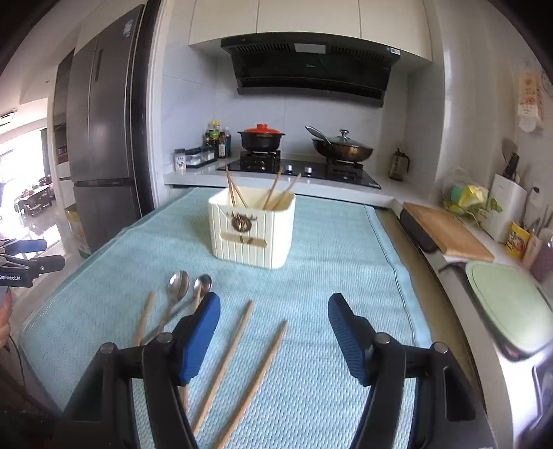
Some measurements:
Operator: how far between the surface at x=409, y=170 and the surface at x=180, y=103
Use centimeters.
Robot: 130.2
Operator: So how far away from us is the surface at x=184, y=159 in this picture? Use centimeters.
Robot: 91.8
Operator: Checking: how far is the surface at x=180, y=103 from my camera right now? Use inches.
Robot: 33.8
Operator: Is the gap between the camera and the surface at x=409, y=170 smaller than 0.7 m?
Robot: nope
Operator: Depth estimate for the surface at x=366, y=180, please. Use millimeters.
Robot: 926
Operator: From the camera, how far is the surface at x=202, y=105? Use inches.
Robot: 41.7
